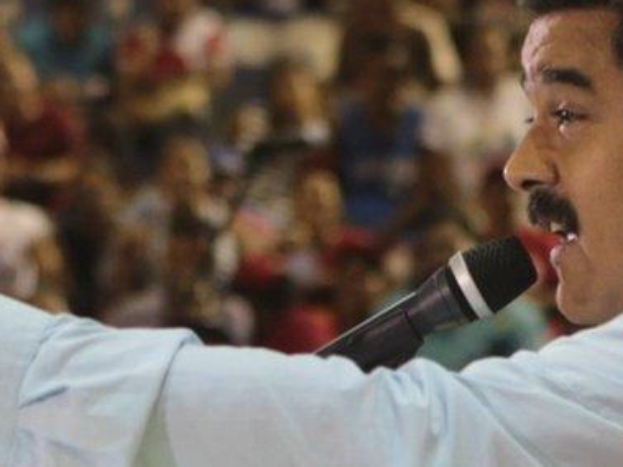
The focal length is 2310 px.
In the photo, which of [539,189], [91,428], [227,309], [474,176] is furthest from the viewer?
[474,176]

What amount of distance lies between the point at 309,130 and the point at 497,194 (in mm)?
1542

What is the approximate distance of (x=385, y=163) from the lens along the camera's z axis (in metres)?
8.44

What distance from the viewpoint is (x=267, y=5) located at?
989cm

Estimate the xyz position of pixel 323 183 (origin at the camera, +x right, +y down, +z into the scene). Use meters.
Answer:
(0.04, -0.17, 7.73)

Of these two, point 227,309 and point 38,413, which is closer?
point 38,413

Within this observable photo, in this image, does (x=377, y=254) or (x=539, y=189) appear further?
(x=377, y=254)

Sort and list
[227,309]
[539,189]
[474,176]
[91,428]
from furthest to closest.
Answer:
[474,176] → [227,309] → [539,189] → [91,428]

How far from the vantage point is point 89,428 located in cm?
153

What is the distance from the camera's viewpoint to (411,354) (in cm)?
178

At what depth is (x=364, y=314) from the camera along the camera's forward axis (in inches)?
266

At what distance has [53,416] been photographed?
60.4 inches

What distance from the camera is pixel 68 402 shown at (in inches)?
60.3

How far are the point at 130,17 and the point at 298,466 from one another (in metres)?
8.74

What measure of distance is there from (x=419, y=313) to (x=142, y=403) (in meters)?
0.33

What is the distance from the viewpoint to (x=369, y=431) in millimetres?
1532

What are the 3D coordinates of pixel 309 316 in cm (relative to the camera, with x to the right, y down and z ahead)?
(0, 24, 674)

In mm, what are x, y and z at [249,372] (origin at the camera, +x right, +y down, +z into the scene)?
(-42, 93, 1554)

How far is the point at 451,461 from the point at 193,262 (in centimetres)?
571

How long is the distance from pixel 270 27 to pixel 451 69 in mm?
1229

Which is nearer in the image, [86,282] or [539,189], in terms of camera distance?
[539,189]

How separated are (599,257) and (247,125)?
710 cm

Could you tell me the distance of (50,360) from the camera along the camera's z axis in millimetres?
1551
